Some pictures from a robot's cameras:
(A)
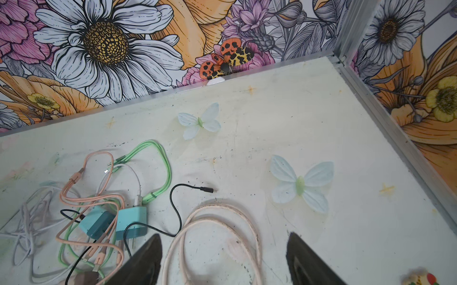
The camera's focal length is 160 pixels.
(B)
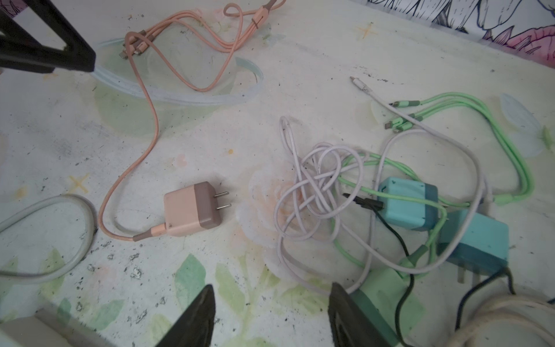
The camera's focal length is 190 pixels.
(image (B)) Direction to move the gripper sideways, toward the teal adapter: right.
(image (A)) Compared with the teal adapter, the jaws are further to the right in the image.
